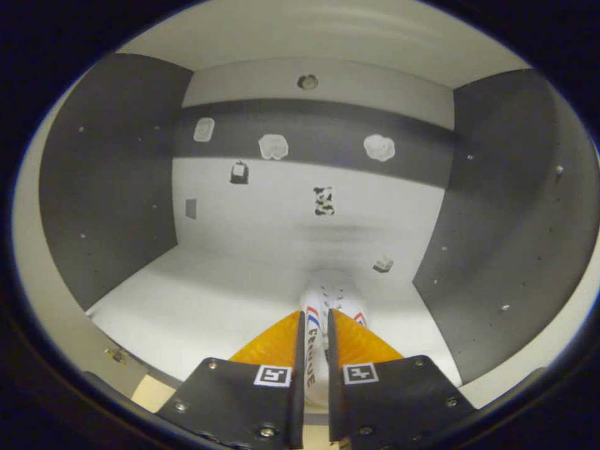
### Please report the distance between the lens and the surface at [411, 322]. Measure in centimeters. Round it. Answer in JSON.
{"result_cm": 23}

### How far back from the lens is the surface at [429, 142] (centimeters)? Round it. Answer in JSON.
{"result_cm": 24}

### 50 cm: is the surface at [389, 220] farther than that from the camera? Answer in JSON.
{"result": false}

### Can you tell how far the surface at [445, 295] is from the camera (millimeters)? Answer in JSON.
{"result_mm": 221}

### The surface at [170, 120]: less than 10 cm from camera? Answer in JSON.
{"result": false}

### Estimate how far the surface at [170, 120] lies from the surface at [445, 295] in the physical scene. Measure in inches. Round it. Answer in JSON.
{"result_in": 22}

